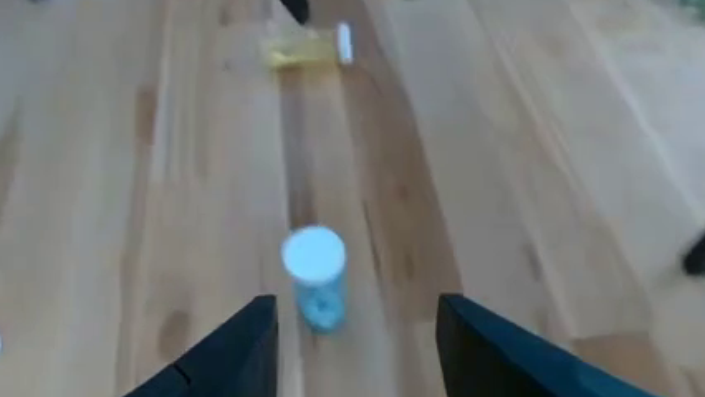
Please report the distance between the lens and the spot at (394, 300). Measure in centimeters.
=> Roughly 28.5 cm.
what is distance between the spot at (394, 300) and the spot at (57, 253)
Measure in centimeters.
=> Roughly 20.2 cm.
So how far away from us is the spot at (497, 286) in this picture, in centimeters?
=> Roughly 28.8 cm.
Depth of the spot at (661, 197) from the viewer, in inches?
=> Roughly 12.5 in.
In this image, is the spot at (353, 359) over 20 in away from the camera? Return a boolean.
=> False
